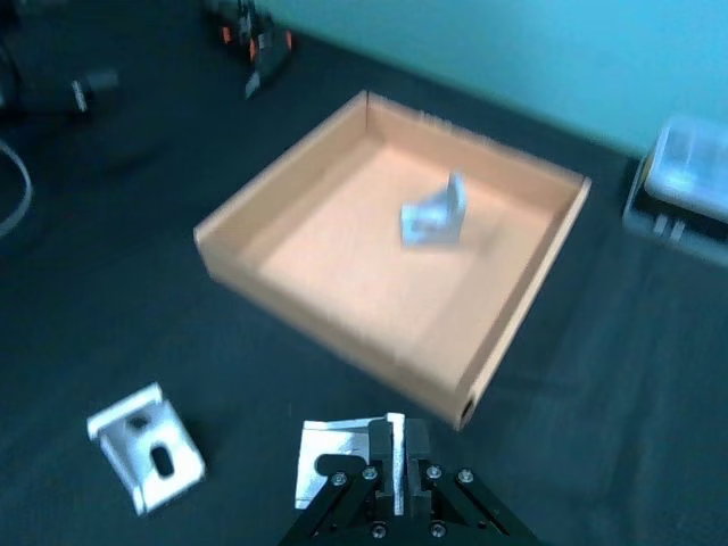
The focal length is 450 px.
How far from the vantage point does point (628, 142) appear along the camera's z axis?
68.3cm

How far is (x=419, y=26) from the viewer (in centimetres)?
75.0

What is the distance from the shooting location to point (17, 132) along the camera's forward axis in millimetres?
404

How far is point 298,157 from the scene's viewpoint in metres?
0.344

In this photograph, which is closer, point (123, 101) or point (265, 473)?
point (265, 473)

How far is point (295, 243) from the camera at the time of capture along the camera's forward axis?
13.24 inches

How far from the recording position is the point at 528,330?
0.301 m

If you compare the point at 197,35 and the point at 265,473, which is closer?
the point at 265,473

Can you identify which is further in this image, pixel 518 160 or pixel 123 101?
pixel 123 101

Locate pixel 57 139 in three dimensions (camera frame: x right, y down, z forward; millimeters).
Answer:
(-277, -122, 402)

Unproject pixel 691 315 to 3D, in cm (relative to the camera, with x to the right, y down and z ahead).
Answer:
(23.2, 2.9, 31.4)

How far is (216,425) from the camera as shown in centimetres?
25.4

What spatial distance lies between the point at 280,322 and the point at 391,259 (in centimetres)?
9.3

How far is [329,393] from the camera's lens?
0.268 meters

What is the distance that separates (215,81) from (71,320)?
0.296 metres

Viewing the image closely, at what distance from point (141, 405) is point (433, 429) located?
6.16 inches

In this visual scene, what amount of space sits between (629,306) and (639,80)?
46.1 cm

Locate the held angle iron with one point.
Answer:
(339, 461)

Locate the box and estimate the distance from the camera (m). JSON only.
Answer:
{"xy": [331, 267], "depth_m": 0.324}
